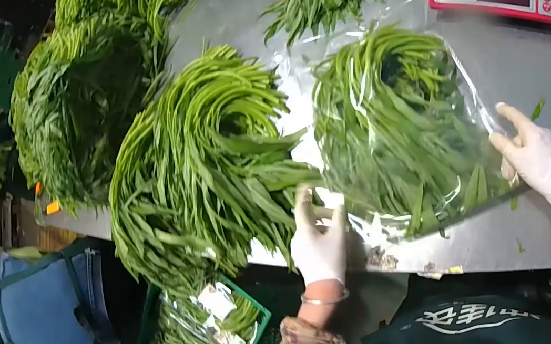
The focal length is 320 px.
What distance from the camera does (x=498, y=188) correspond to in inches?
12.52

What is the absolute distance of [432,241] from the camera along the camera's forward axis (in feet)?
1.262

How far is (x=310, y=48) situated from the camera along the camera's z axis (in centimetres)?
52.5

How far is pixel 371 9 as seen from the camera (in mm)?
482

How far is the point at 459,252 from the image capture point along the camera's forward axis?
1.199ft

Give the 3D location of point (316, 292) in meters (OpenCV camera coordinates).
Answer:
(0.046, 0.149, 0.380)

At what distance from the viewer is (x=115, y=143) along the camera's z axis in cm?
68.9

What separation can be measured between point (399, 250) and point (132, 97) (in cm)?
65.5

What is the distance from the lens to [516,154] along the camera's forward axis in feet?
0.918

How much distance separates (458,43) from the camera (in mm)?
404

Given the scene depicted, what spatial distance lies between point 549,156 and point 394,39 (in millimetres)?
248

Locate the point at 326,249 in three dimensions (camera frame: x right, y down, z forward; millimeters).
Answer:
(60, 95, 382)

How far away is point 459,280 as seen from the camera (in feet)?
2.046

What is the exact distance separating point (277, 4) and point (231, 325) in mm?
768

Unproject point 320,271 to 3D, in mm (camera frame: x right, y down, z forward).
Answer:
(52, 122, 380)
